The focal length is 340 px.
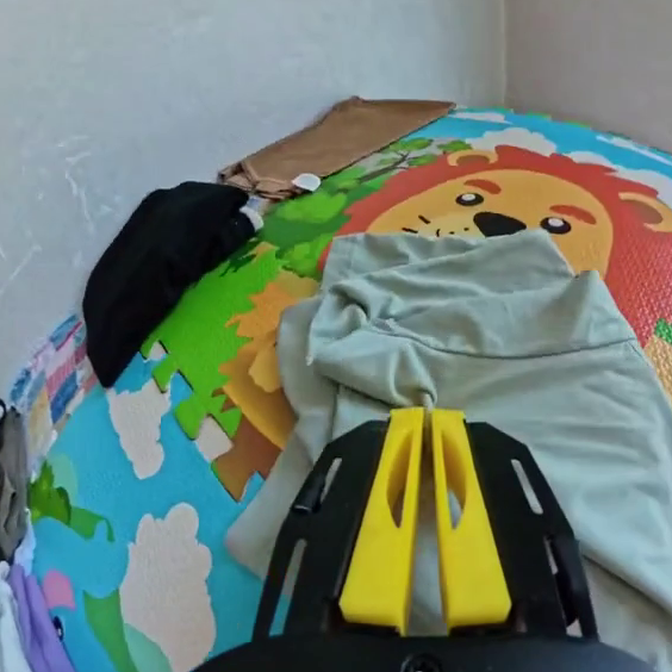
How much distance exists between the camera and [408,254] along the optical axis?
1.116ft

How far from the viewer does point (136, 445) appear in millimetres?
355

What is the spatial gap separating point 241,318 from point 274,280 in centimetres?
6.6

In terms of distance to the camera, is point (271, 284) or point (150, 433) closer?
point (150, 433)

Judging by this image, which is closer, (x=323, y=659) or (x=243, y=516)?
(x=323, y=659)

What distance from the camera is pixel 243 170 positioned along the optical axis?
2.595 feet

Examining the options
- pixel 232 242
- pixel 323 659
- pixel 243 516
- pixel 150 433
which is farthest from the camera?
pixel 232 242

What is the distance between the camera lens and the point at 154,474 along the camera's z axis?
320 millimetres

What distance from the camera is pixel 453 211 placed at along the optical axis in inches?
16.64

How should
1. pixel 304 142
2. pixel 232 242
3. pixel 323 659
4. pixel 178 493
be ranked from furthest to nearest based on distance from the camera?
pixel 304 142
pixel 232 242
pixel 178 493
pixel 323 659

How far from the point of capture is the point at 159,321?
1.552 ft

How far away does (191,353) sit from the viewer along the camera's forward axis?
413 mm

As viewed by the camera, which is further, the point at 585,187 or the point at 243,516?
the point at 585,187

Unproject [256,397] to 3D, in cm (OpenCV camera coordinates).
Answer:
(-7.9, 5.7, 32.7)

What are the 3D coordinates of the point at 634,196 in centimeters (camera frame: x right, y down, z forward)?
(42.1, -24.4, 35.8)

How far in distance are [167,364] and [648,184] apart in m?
0.769

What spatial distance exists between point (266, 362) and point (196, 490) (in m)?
0.142

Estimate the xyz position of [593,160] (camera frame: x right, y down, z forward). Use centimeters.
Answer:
(42.3, -34.6, 44.8)

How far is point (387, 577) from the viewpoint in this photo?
5.8cm

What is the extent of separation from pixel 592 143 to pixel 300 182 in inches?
22.49

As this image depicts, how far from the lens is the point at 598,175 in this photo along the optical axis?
1.348ft

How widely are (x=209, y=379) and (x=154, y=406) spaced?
87mm
